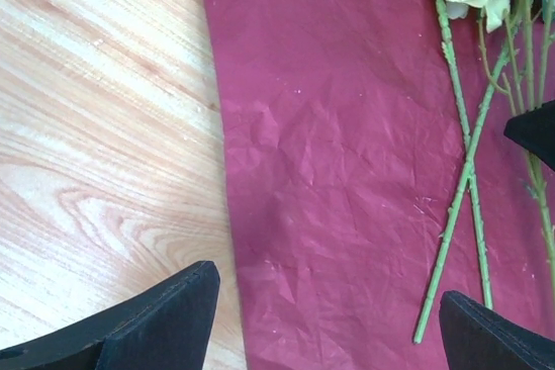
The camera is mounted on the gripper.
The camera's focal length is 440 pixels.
Measured at the fingertips, my distance to the paper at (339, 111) is 15.8 centimetres.
